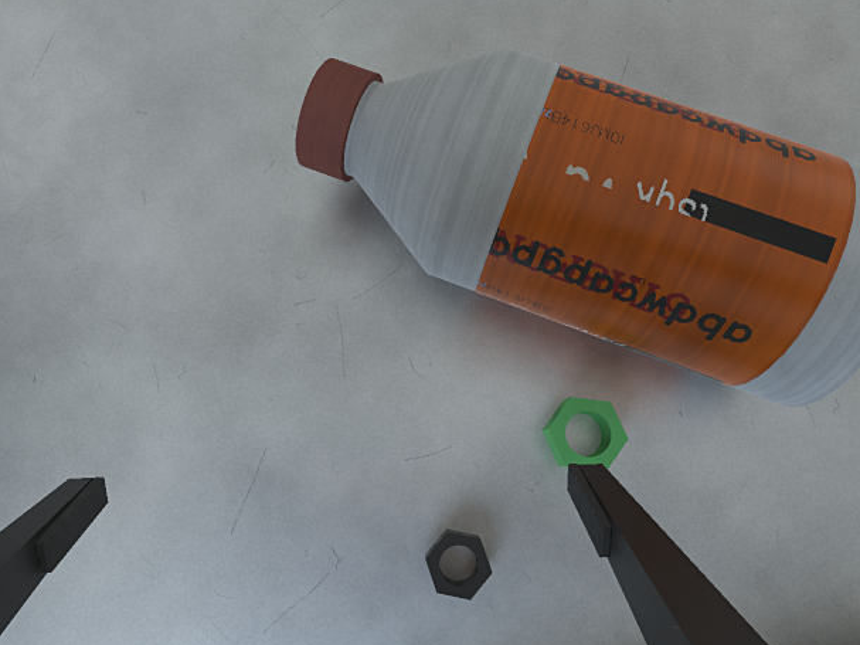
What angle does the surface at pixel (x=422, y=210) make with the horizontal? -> about 59 deg
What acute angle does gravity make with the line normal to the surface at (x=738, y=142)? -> about 28 deg
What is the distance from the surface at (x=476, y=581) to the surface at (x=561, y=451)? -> about 1.7 in
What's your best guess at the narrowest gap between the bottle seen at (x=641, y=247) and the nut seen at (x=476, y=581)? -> about 2.5 in
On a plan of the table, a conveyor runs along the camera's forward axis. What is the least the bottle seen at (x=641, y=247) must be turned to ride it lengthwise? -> about 72 deg
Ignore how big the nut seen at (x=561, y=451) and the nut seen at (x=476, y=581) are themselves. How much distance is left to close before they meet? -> about 1.2 in
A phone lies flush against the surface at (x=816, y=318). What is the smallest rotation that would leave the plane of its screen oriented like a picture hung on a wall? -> about 54 deg
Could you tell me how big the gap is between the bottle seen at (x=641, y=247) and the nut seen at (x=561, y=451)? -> about 0.6 in
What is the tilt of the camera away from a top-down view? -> about 12 deg
